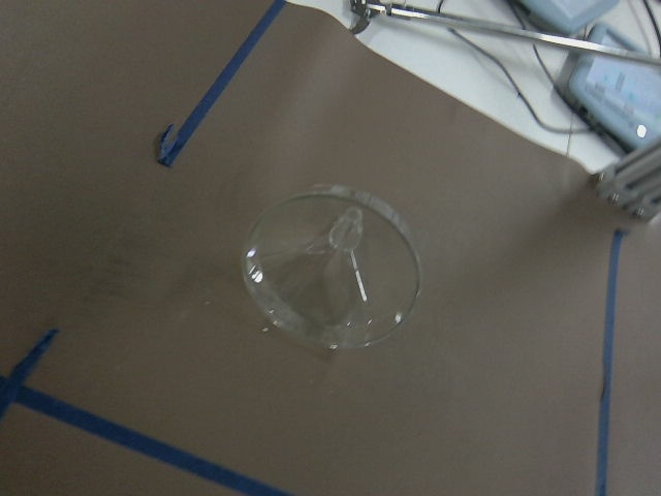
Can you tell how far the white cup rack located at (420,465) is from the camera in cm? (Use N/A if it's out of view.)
N/A

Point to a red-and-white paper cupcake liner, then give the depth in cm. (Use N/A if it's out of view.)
N/A

